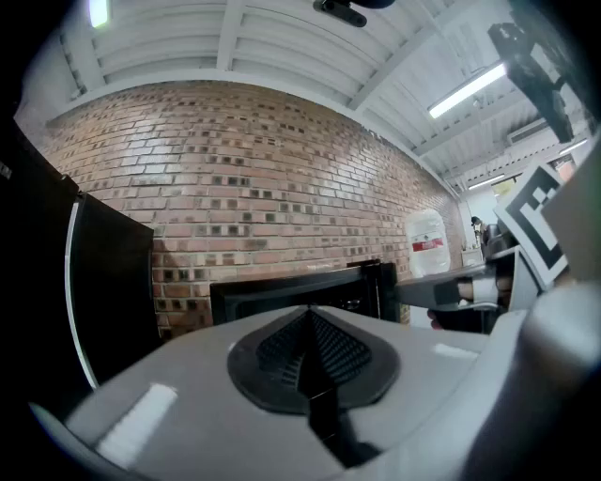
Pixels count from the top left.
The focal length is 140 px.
the surface at (187,150) camera depth: 535 millimeters
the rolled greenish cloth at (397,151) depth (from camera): No rolled greenish cloth in view
the surface at (254,135) distance to camera: 708 millimeters
the brick wall at (244,169) z distance from camera: 650 millimeters
